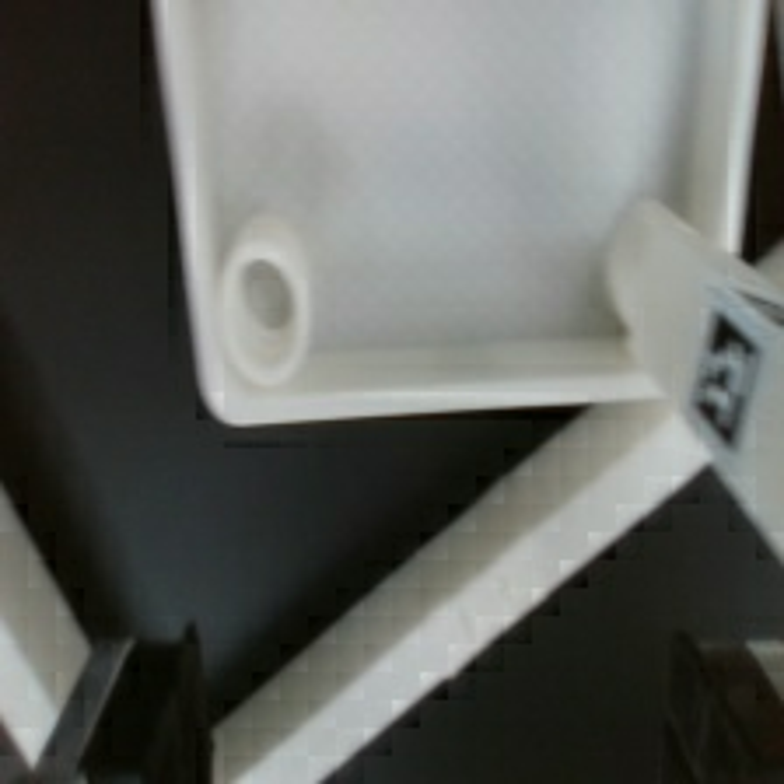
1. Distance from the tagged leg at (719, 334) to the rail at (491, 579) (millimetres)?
109 millimetres
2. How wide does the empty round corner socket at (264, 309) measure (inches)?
1.3 inches
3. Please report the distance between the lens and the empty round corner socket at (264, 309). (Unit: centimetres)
23.1 centimetres
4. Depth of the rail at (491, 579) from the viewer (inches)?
9.7 inches
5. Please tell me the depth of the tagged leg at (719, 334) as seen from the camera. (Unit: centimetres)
17.6 centimetres
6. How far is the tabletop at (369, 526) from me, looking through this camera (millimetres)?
269 millimetres
